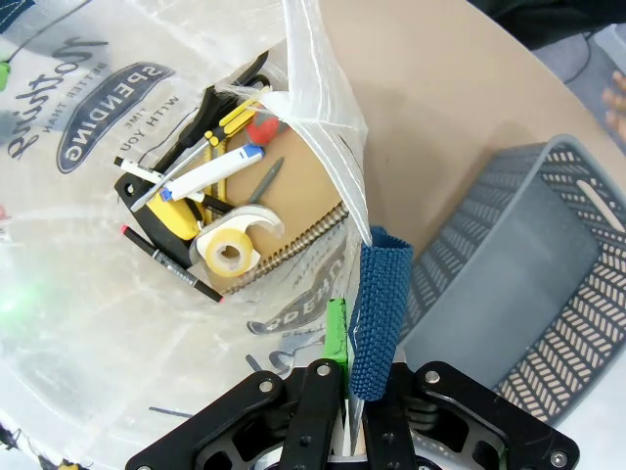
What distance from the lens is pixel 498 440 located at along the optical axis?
0.071 meters

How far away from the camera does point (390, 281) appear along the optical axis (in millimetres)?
82

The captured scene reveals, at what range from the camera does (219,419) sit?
0.084 metres

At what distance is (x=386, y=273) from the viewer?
0.270ft

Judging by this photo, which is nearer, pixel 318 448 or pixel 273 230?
pixel 318 448

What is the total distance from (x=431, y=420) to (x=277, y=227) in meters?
0.176

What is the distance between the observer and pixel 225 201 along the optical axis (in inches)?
9.86

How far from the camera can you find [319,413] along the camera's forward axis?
8.4 cm

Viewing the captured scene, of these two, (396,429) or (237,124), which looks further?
(237,124)

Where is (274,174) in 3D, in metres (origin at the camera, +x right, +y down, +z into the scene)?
(-0.023, -0.049, 0.242)

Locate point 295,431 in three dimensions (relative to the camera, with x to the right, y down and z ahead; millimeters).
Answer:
(-3, 45, 79)

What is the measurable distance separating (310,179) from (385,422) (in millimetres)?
182

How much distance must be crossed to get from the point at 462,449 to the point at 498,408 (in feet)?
0.060

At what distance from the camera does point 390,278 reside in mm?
82

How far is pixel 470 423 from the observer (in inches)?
3.18

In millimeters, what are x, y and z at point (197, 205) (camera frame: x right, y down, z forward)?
(-79, -29, 247)

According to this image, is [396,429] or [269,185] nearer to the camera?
[396,429]

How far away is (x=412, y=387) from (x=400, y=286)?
37 mm

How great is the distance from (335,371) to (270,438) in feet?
0.095

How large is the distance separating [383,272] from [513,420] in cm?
5.3

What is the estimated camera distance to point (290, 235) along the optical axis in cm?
25.1
